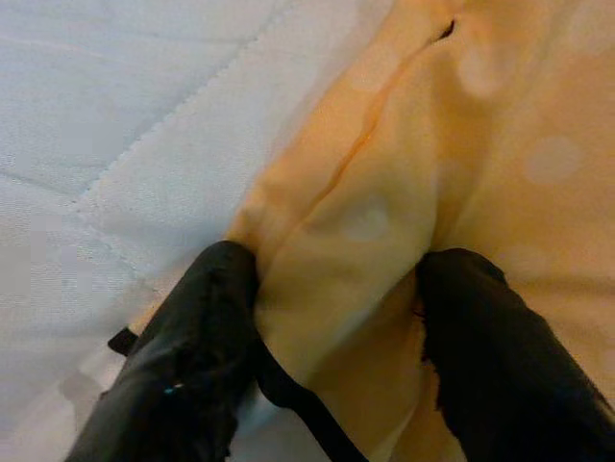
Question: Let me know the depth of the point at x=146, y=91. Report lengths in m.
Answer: 0.089m

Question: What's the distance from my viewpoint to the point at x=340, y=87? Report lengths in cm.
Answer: 9.2cm

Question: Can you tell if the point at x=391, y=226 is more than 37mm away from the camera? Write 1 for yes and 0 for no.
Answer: 1

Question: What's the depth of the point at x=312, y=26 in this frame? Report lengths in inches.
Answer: 3.8in

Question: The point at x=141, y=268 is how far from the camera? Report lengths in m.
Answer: 0.089m

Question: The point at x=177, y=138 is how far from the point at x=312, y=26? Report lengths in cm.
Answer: 4.3cm

